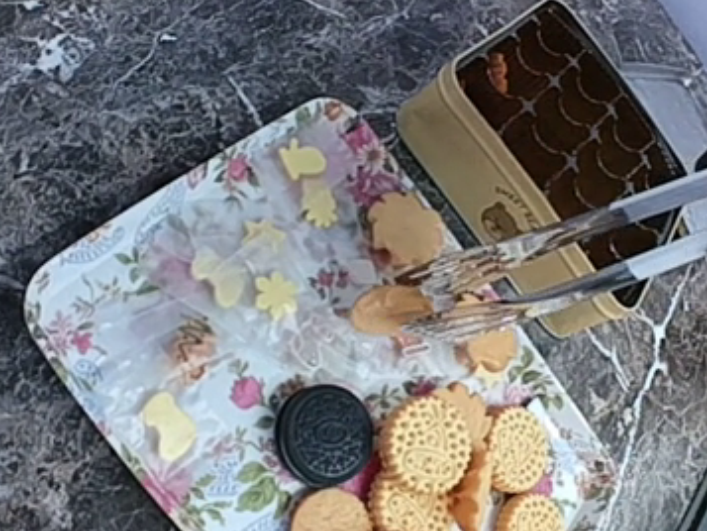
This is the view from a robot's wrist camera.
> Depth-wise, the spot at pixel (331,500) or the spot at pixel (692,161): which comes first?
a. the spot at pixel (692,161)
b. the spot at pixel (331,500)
b
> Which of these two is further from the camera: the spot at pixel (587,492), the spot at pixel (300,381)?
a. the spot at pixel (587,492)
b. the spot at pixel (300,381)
a
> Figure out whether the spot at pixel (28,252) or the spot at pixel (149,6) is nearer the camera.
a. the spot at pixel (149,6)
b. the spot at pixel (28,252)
b
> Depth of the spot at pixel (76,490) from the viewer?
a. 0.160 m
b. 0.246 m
b
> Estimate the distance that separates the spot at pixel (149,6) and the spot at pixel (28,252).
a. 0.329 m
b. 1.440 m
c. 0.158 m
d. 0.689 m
c
